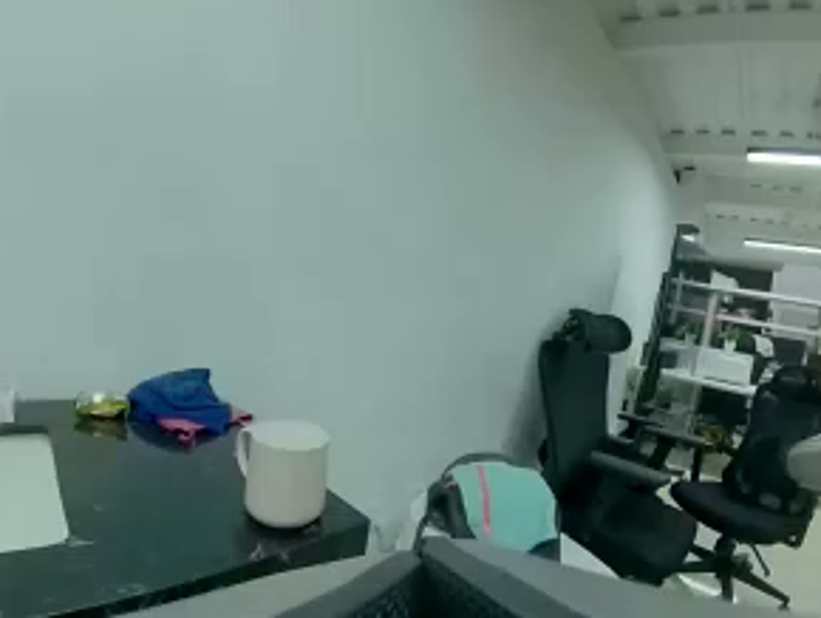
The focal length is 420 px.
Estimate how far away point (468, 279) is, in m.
1.36
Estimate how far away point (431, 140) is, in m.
1.12
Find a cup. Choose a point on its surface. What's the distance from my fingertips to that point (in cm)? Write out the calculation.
Where the fingertips would meet: at (445, 538), depth ≈ 11.0 cm
Cup: at (284, 474), depth ≈ 37.9 cm
Forward = object depth - fingertip depth = 37.9 - 11.0 = 26.9 cm
Right of the fingertips ≈ -13.0 cm
Down from the fingertips ≈ 7.0 cm
Total distance = sqrt(forward^2 + right^2 + down^2) = sqrt(26.9^2 + (-13.0)^2 + 7.0^2) = 30.7 cm
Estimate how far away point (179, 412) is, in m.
0.58
